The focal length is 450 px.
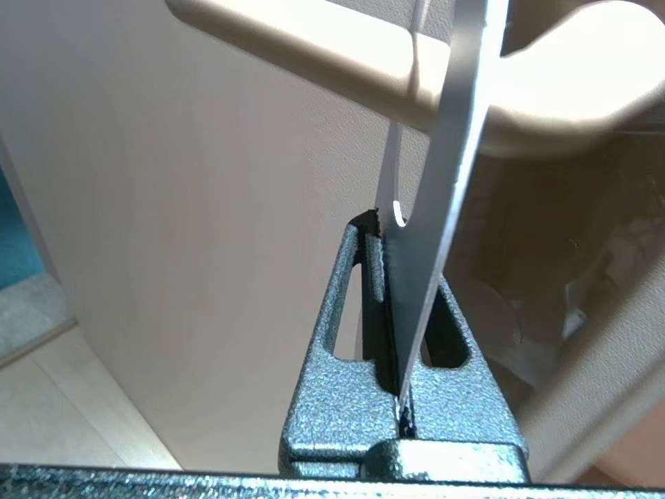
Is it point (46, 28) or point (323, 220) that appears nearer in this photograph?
point (323, 220)

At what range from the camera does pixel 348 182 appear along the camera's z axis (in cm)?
22.0

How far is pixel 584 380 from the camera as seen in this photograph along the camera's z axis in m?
0.171

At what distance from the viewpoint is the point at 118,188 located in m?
0.475

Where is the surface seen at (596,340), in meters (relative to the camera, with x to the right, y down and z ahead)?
(0.095, 0.033, 0.159)

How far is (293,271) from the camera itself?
29.5 cm

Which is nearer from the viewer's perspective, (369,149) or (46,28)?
(369,149)

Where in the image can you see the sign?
[450,166]

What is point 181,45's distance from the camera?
0.895ft

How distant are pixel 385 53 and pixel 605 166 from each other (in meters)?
0.081

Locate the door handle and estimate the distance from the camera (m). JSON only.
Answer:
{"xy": [322, 48], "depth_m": 0.098}

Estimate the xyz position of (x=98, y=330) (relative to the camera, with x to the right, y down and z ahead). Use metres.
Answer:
(-0.508, 0.175, 0.973)

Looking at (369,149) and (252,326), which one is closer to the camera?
(369,149)

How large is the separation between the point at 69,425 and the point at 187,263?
859mm

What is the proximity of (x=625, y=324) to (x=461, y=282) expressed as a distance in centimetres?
5.8

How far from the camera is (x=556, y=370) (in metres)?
0.175

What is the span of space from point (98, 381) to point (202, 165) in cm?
101.2

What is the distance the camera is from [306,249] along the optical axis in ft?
0.894

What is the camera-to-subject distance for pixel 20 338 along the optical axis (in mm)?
1165
